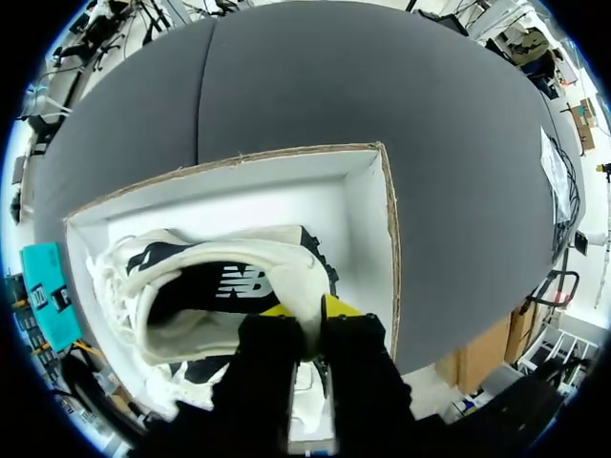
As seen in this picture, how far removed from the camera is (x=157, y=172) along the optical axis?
205mm

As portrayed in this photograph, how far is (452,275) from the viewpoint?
9.04 inches

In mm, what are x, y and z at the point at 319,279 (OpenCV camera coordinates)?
(5, 31, 110)

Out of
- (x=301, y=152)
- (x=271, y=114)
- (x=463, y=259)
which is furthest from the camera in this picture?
(x=463, y=259)

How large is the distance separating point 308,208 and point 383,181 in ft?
0.354

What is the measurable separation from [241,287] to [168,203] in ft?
0.483

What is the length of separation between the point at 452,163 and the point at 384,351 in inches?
10.52

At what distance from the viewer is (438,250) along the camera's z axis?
0.226 metres

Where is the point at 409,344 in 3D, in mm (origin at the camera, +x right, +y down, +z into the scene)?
(147, 179, 233)

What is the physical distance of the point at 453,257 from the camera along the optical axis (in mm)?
228

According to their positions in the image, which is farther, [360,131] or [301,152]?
[360,131]

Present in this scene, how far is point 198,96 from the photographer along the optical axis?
204 millimetres

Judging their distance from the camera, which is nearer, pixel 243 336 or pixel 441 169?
pixel 243 336

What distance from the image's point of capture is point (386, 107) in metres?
0.214

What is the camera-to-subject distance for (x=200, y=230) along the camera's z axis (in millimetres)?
211

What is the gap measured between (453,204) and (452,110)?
155 mm

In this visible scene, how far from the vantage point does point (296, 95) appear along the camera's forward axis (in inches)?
8.23

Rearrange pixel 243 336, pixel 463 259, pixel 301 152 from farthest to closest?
pixel 463 259, pixel 301 152, pixel 243 336

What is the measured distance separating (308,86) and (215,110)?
122mm

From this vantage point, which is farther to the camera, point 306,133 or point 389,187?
point 306,133

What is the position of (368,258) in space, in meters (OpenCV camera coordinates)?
(0.051, 0.029, 0.167)

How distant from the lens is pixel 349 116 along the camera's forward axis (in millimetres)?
213

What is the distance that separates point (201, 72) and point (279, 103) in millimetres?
146
